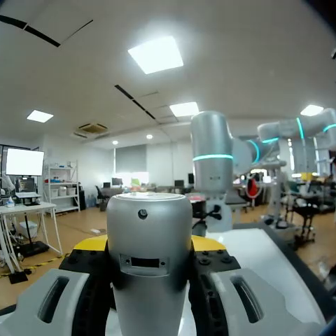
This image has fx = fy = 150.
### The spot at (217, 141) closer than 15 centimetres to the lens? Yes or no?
no

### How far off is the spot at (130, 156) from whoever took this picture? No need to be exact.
It's about 551 centimetres away.

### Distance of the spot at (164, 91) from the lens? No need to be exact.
About 254 centimetres.

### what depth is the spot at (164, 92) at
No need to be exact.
Somewhere near 259 centimetres.

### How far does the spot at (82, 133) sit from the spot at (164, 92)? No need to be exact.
I get 306 centimetres.

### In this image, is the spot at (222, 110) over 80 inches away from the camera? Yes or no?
yes

